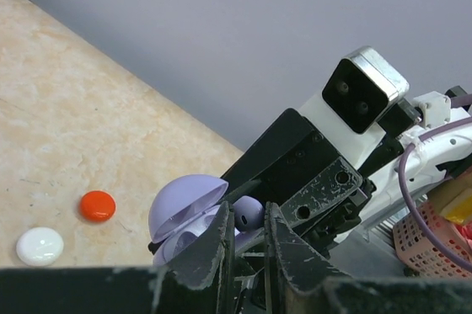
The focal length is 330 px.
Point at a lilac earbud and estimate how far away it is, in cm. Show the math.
Position in the image: (248, 208)
Opposite edges: (247, 196), (250, 230)
Size in the image = √((250 - 247)² + (230 - 196)²) = 34 px
True size ≈ 1.5 cm
Depth = focal length × true size / size in the image = 330 × 1.5 / 34 = 14.6 cm
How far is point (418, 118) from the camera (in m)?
0.197
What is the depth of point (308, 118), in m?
0.230
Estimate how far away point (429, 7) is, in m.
0.599
